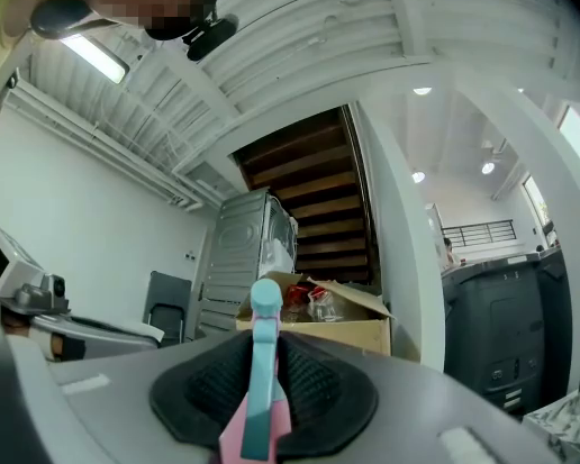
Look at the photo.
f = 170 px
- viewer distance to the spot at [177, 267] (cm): 218.8
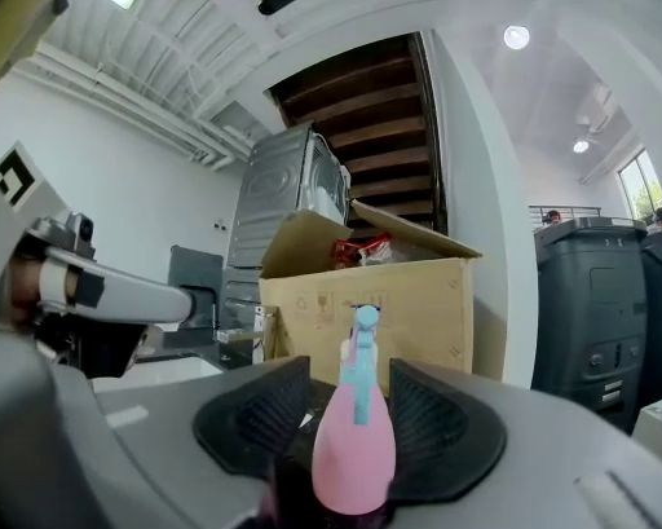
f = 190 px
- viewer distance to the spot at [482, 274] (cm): 66.4
